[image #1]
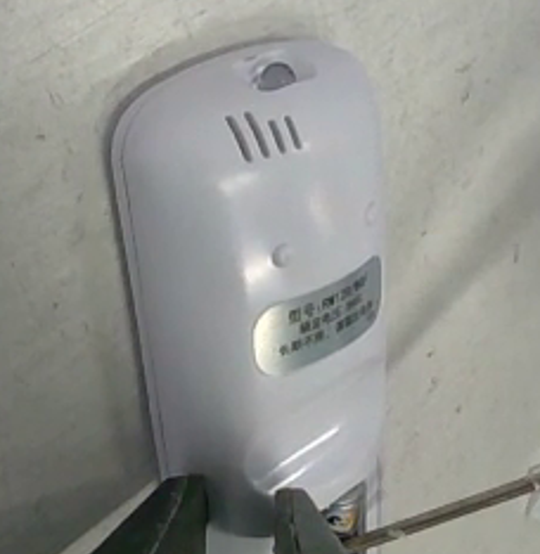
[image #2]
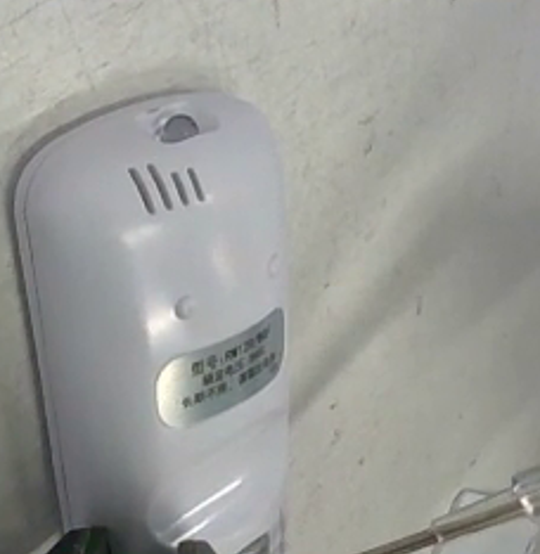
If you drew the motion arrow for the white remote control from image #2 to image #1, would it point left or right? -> Right.
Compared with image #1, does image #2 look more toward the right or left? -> Right.
